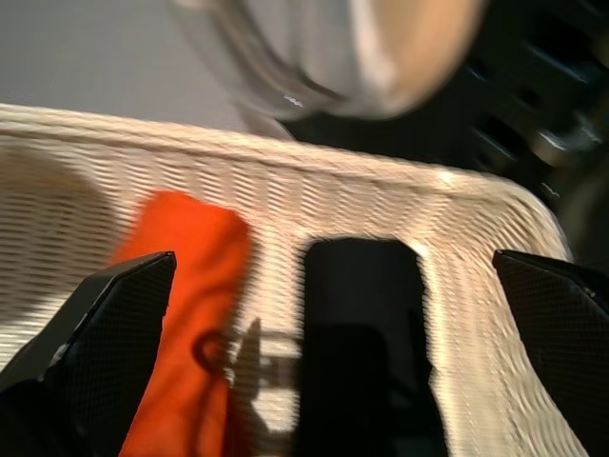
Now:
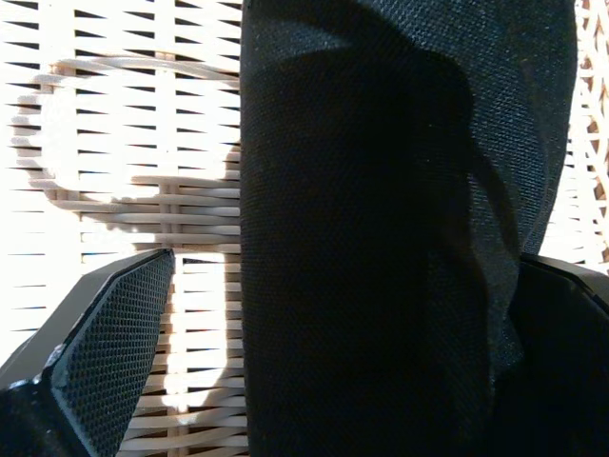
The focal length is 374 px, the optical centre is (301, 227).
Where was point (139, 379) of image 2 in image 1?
on the gripper
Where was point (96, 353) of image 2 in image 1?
on the gripper
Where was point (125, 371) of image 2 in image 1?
on the gripper
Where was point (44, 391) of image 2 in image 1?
on the gripper
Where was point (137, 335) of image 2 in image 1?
on the gripper
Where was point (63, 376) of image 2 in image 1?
on the gripper
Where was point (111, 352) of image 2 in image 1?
on the gripper
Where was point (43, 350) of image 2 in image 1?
on the gripper
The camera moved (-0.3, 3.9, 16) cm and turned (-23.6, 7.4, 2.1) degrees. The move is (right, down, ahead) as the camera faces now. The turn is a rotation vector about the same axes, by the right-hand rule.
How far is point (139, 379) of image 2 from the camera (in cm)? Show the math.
Same point in image 1: it moves with the camera, so can't triangulate
Depth ≈ 8.7 cm
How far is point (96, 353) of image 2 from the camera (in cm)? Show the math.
Same point in image 1: it moves with the camera, so can't triangulate
Depth ≈ 6.9 cm
